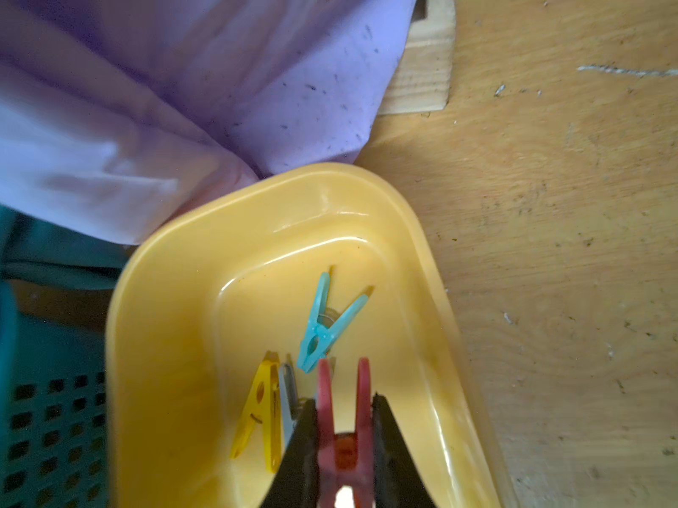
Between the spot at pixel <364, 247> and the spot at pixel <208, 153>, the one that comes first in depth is the spot at pixel <208, 153>.
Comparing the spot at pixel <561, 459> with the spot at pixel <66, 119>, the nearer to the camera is the spot at pixel <66, 119>.
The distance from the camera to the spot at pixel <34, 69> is 8.7 centimeters.
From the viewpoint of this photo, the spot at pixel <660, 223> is 15.4 centimeters away.
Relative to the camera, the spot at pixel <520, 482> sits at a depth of 14.4 centimeters.
